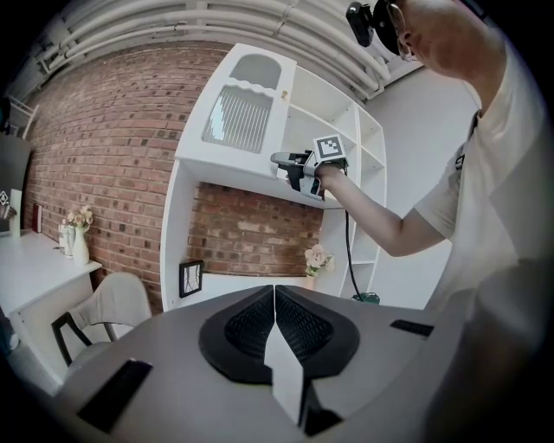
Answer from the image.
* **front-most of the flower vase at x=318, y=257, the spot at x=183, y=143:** spot at x=183, y=143
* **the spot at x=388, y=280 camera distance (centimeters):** 73.1
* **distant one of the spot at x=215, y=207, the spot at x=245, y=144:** spot at x=215, y=207
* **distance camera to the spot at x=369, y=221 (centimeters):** 26.8
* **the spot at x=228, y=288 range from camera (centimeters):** 58.5
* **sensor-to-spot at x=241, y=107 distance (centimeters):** 34.3
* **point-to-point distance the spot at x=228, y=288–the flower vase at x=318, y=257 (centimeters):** 46.2
